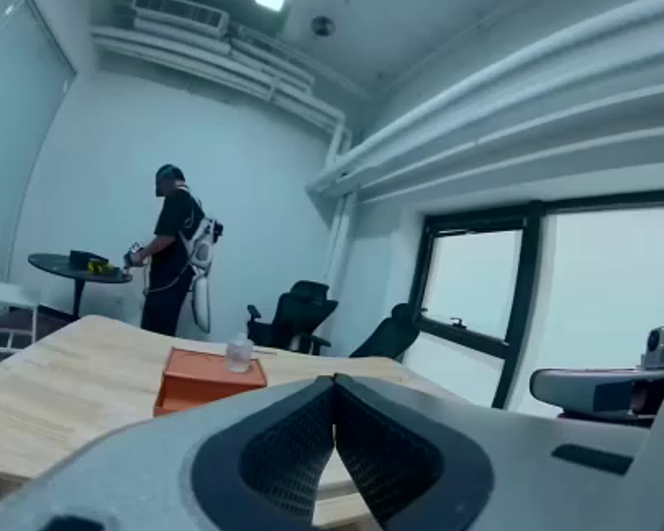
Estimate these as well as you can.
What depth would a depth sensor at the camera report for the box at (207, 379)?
0.48 meters
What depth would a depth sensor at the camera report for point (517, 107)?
0.88 meters
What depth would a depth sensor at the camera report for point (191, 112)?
2.05 meters
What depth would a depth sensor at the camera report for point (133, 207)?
1.86 meters
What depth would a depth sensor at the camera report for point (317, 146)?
2.71 meters
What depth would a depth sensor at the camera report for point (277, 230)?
2.56 meters
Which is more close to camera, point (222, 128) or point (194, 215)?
point (194, 215)
